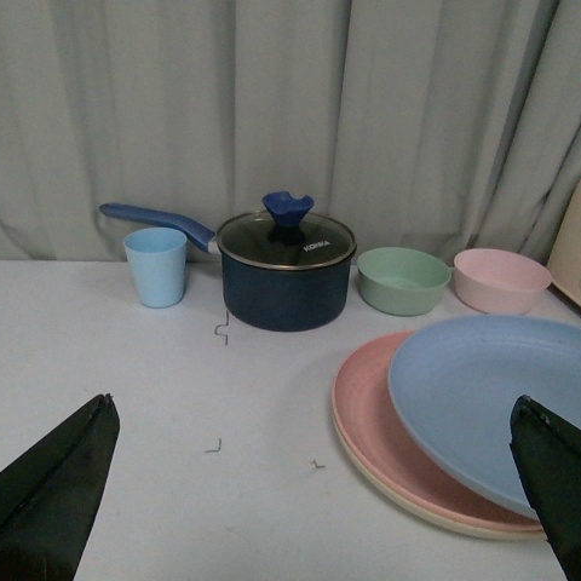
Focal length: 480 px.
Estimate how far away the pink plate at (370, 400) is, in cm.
41.0
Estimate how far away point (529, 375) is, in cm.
46.5
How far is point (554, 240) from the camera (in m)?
0.68
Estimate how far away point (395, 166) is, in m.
0.61
